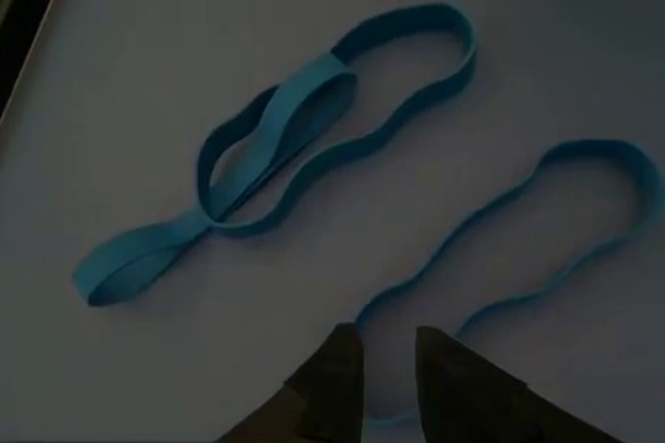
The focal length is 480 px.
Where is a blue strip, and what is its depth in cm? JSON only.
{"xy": [293, 111], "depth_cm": 20.6}
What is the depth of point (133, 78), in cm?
25.6
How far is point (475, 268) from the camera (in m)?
0.20
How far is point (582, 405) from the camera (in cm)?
17.6
